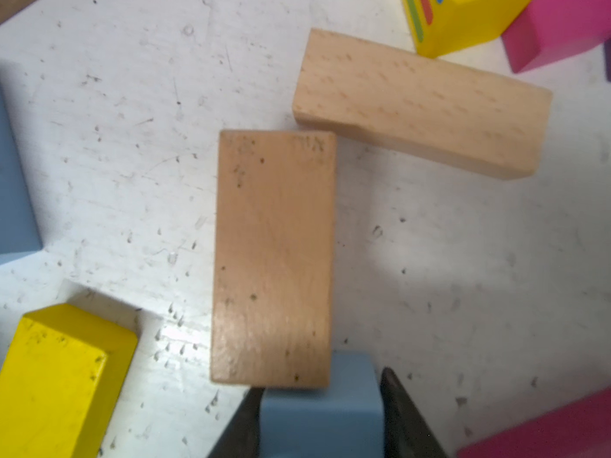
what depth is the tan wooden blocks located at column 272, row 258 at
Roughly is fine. That's 3 in.
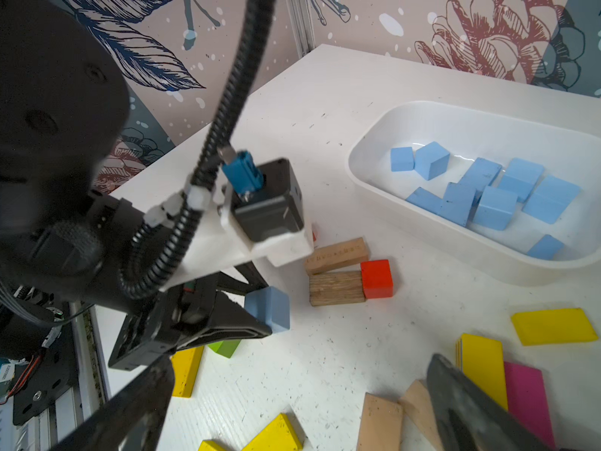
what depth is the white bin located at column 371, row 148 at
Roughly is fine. That's 14 in.
